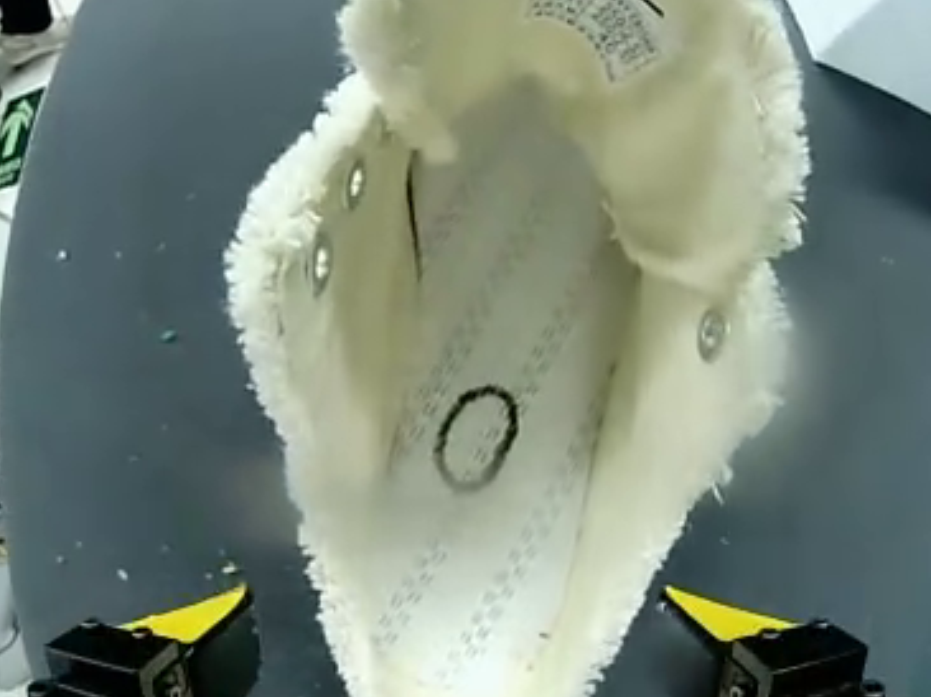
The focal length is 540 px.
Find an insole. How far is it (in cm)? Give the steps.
Location: (522, 265)
Endpoints: (407, 380), (604, 403)
Size in pixels = √((604 - 407)² + (403 - 380)²) = 198 px
Physical size ≈ 6.1 cm
Distance = focal length × physical size / size in pixels = 540 × 6.1 / 198 = 16.6 cm
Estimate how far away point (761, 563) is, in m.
0.18
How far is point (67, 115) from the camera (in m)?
0.16
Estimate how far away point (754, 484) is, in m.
0.18
